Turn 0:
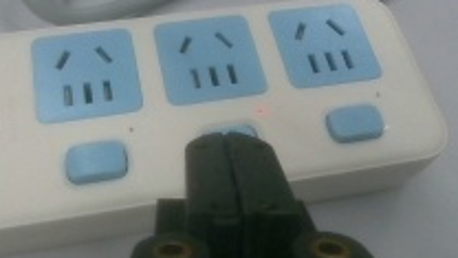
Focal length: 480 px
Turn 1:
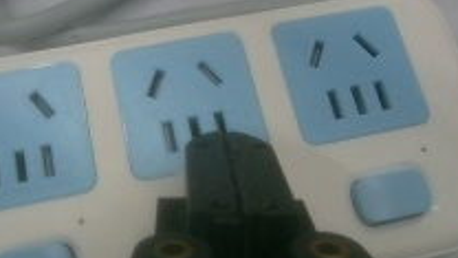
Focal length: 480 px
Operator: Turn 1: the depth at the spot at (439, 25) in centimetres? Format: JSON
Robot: {"answer_cm": 13.6}
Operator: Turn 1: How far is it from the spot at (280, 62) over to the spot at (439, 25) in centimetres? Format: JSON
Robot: {"answer_cm": 4.6}
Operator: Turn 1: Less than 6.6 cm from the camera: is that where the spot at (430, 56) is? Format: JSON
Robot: {"answer": false}
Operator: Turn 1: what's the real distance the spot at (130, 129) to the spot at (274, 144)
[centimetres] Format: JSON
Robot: {"answer_cm": 3.5}
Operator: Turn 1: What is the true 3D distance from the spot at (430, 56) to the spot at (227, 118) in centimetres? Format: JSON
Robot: {"answer_cm": 5.7}
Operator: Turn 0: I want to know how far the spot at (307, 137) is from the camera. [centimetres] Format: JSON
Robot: {"answer_cm": 15.7}
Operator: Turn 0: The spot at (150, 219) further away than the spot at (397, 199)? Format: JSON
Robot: {"answer": false}
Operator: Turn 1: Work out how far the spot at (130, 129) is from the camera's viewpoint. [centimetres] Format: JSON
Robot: {"answer_cm": 11.4}
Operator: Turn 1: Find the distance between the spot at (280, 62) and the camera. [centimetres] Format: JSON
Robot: {"answer_cm": 12.5}
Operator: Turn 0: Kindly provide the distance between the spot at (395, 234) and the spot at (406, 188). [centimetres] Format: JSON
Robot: {"answer_cm": 2.0}
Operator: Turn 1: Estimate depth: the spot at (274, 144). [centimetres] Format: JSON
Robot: {"answer_cm": 11.7}
